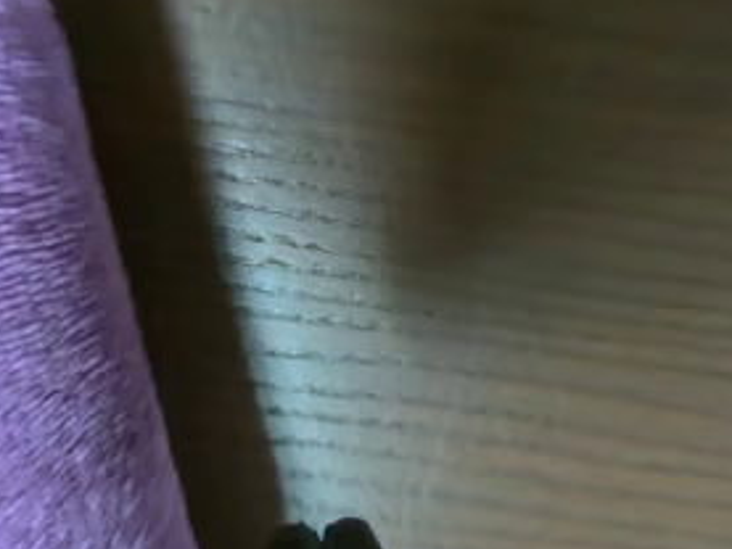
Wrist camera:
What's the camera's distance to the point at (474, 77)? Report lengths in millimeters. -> 110 millimeters
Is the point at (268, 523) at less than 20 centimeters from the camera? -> Yes
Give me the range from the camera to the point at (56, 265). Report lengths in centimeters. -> 10.7 centimeters
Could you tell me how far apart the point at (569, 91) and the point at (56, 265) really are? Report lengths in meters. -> 0.069 meters
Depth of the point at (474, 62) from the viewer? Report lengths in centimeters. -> 10.9 centimeters
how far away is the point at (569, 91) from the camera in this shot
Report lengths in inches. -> 4.3 inches
